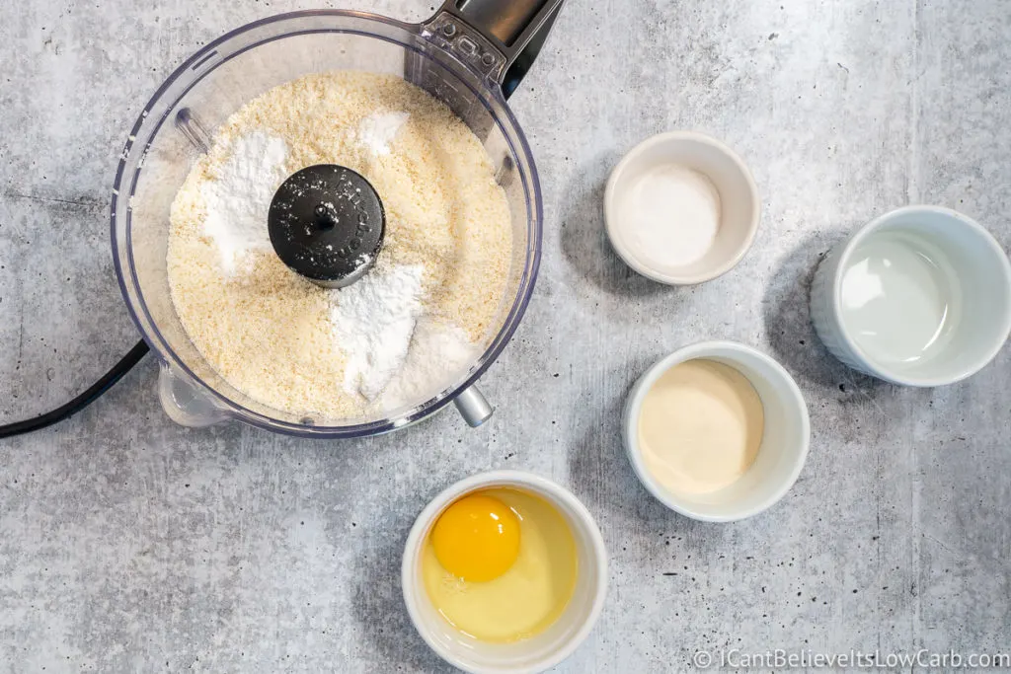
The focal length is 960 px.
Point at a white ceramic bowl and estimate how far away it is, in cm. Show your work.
Position in the image: (770, 451)
Opposite edges: (712, 519), (756, 351)
Size in the image = √((756 - 712)² + (519 - 351)²) = 174 px
Real size ≈ 7.9 cm
Depth = focal length × real size / size in the image = 960 × 7.9 / 174 = 43.6 cm
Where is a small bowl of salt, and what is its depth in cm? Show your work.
Position in the image: (680, 208)
Opposite edges: (603, 198), (757, 218)
Size in the image = √((757 - 603)² + (218 - 198)²) = 155 px
Real size ≈ 7.3 cm
Depth = focal length × real size / size in the image = 960 × 7.3 / 155 = 45.2 cm
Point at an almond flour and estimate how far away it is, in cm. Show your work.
Position in the image: (317, 321)
Opposite edges: (235, 387), (450, 112)
Size in the image = √((450 - 235)² + (387 - 112)²) = 349 px
Real size ≈ 13.5 cm
Depth = focal length × real size / size in the image = 960 × 13.5 / 349 = 37.1 cm
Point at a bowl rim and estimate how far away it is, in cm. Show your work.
Position in the image: (711, 352)
Opposite edges: (622, 423), (810, 429)
Size in the image = √((810 - 622)² + (429 - 423)²) = 188 px
Real size ≈ 8.4 cm
Depth = focal length × real size / size in the image = 960 × 8.4 / 188 = 42.9 cm
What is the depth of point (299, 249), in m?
0.35
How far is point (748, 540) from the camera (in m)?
0.46
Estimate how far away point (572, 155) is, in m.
0.45
